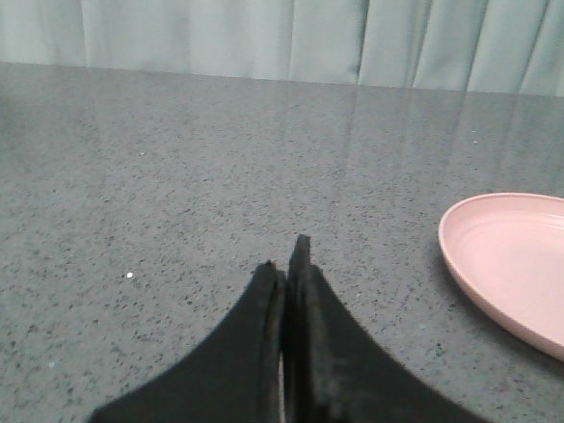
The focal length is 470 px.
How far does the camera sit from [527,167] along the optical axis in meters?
0.536

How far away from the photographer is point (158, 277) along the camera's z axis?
32.4cm

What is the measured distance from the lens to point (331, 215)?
16.17 inches

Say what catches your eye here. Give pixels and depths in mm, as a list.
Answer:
- bare grey counter (176, 172): 461 mm

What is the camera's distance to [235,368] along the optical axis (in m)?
0.073

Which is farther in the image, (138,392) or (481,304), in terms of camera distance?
(481,304)

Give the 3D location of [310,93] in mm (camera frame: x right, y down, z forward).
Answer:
(45, -182, 724)

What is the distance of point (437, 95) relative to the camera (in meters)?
0.766

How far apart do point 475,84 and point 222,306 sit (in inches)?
27.36

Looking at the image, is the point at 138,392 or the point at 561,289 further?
the point at 561,289

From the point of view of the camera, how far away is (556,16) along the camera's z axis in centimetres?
75.9

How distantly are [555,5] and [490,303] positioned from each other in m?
0.688

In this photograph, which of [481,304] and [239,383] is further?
[481,304]

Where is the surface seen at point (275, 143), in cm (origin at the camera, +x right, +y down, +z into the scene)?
(-0.8, -7.9, 54.4)

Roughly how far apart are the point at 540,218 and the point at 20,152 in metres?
0.489

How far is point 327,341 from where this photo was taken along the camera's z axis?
3.24 inches

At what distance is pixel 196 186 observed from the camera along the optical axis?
438mm

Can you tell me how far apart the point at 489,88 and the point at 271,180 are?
0.549 metres
